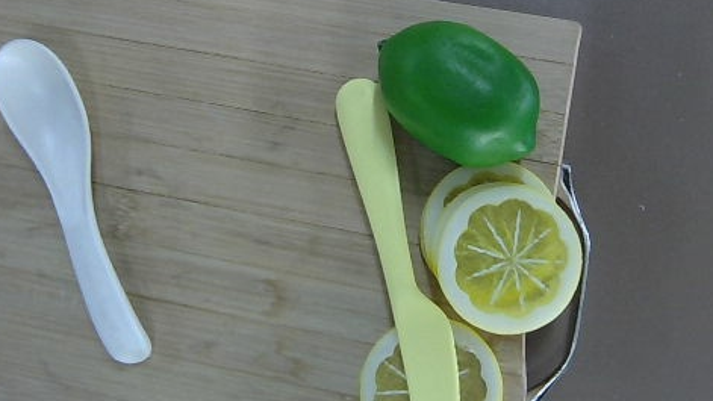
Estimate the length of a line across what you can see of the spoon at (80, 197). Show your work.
Actual size ≈ 14.9 cm
Edge pixels: (13, 41), (149, 355)
Apparent size = sqrt((149 - 13)^2 + (355 - 41)^2) = 342 px
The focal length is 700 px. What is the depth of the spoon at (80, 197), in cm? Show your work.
Depth = focal length * actual size / apparent size = 700 * 14.9 / 342 = 30.5 cm
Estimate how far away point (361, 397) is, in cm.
29.1
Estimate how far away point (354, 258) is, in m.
0.302
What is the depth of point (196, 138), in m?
0.317
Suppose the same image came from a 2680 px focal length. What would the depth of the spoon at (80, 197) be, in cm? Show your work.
Depth = focal length * actual size / apparent size = 2680 * 14.9 / 342 = 116.8 cm
